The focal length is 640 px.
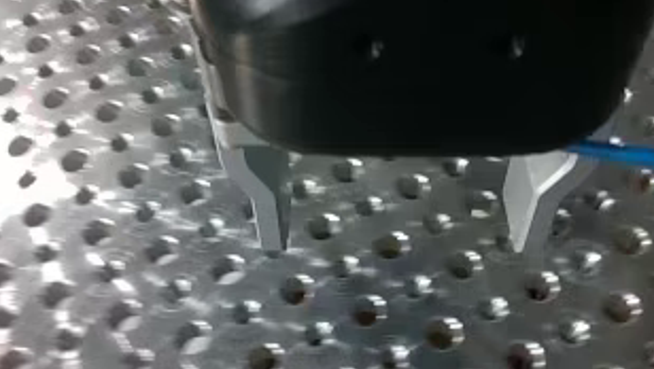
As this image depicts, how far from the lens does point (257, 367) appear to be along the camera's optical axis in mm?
161

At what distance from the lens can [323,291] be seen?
0.17 meters

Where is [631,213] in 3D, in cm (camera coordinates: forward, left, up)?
(17.4, -8.4, -0.8)

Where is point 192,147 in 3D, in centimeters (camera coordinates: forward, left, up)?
(20.1, 4.1, 1.1)

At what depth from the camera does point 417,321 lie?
163 mm

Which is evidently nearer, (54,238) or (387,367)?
(387,367)

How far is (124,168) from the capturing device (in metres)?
0.20

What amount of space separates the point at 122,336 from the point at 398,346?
0.07 meters

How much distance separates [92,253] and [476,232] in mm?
107

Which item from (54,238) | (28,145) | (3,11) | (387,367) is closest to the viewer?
(387,367)

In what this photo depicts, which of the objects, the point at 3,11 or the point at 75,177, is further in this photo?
the point at 3,11

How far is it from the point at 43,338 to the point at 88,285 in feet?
0.06

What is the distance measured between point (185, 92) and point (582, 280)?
0.14 m

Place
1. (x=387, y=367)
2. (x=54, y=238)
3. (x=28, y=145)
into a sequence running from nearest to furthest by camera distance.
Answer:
(x=387, y=367) < (x=54, y=238) < (x=28, y=145)

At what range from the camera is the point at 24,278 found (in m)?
0.18

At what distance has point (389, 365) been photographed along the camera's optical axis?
6.21 inches

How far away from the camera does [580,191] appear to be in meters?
0.18

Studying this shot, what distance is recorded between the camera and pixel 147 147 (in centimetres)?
20.3

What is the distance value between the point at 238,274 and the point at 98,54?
4.02 inches

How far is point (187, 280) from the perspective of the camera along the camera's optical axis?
176 millimetres

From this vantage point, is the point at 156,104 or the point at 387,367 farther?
the point at 156,104

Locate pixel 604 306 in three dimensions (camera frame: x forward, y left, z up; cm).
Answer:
(16.1, -7.0, -3.1)

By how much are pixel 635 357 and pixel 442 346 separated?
0.152 feet
